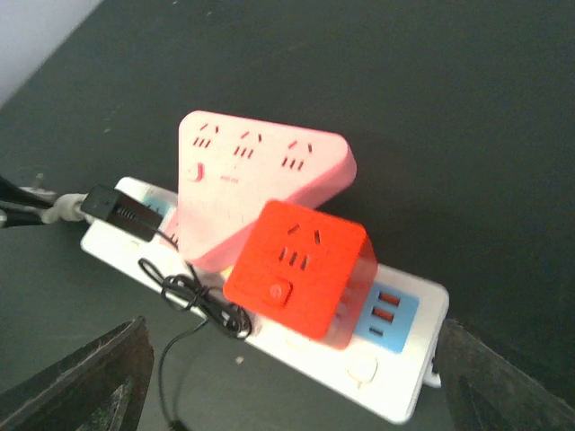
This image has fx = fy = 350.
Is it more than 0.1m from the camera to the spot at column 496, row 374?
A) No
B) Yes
A)

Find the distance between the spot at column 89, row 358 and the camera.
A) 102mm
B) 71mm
B)

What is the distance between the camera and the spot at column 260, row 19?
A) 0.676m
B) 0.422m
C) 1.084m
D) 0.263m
B)

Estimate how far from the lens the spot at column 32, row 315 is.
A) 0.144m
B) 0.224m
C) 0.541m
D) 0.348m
D)

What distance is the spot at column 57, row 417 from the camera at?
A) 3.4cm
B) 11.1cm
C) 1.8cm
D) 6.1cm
D)

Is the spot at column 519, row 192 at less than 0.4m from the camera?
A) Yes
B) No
A)

